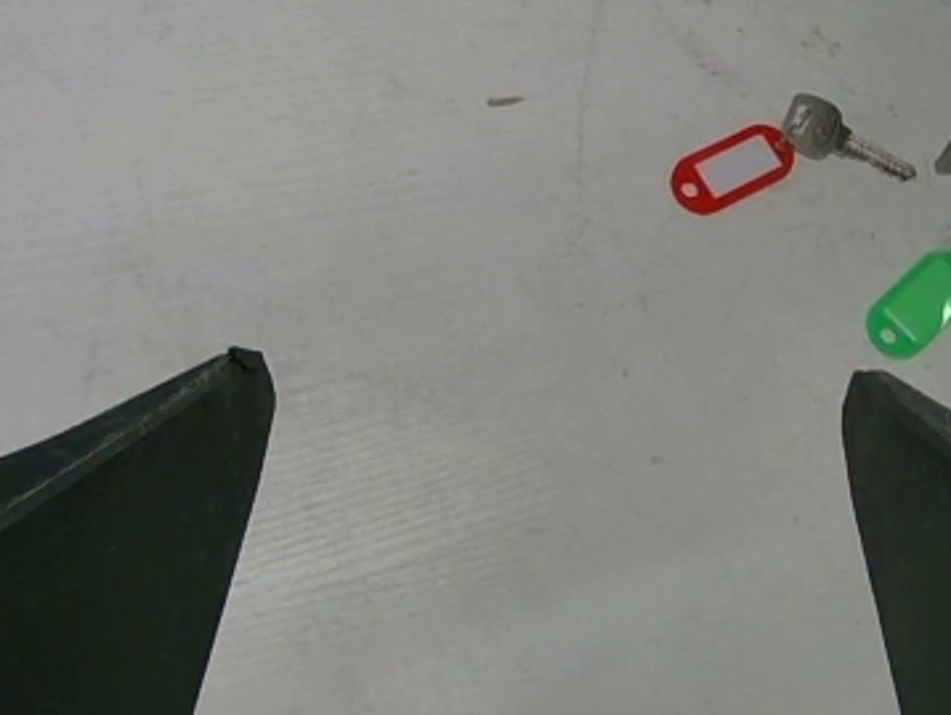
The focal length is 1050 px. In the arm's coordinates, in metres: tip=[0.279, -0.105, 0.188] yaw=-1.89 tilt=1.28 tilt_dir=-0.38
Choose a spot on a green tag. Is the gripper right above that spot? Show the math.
Green tag: at (901, 322)
Spot straight below the gripper: (455, 546)
Offset right in the picture ≈ 0.148 m
Offset up in the picture ≈ 0.079 m
Picture right, in the arm's axes = (cos(yaw), sin(yaw)) = (cos(-1.89), sin(-1.89)) = (-0.314, -0.949)
Picture up, in the arm's axes = (-sin(yaw), cos(yaw)) = (0.949, -0.314)
Move = offset right × picture right + offset up × picture up = 0.148 × (-0.314, -0.949) + 0.079 × (0.949, -0.314) = (0.028, -0.165) m
Goal = tip + move = (0.279, -0.105) + (0.028, -0.165) = (0.307, -0.270) m
Length of the move = √(0.028² + (-0.165)²) = 0.167 m
Lined up (within 0.02 m)? 0.167 ≥ 0.02, so no
